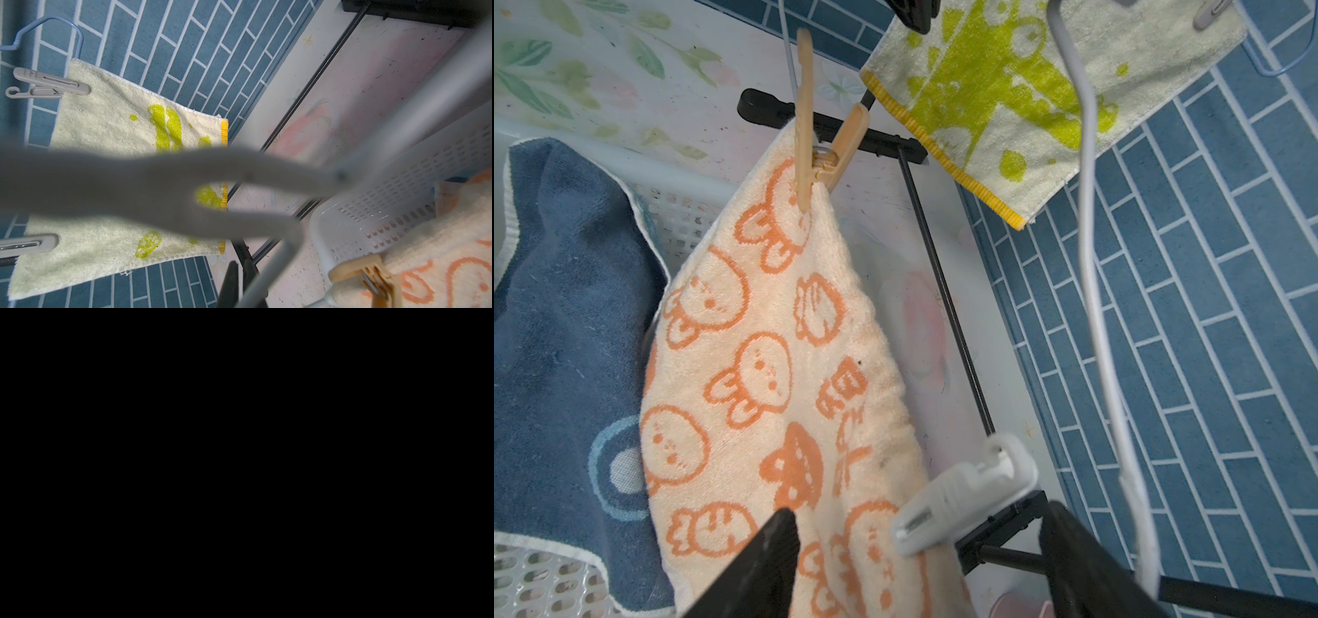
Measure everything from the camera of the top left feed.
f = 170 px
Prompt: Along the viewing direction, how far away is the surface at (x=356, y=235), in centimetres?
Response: 28.2

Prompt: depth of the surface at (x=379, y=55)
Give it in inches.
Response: 12.6

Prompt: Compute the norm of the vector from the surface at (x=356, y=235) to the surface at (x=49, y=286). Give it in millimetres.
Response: 393

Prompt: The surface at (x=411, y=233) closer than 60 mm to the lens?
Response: No

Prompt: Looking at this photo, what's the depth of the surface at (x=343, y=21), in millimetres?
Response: 382

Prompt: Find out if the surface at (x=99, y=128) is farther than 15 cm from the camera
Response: Yes

